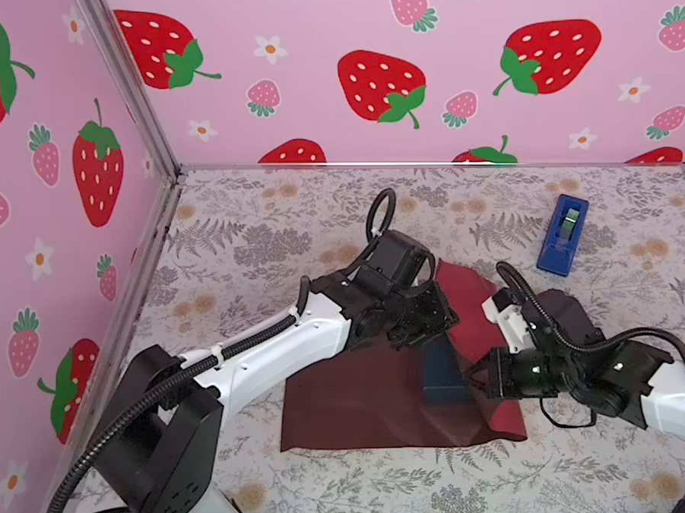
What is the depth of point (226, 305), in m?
1.02
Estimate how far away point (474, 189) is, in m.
1.21
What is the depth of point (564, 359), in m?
0.63
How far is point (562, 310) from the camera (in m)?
0.63
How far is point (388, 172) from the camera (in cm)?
122.9
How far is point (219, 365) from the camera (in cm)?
48.5
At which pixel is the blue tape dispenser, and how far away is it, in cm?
(559, 247), 102.0 cm
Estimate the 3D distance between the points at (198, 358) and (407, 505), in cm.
47.2
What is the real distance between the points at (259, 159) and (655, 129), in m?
0.89
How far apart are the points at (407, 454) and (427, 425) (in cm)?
5.5
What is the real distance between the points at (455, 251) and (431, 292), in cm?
33.7
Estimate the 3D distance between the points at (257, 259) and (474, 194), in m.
0.47
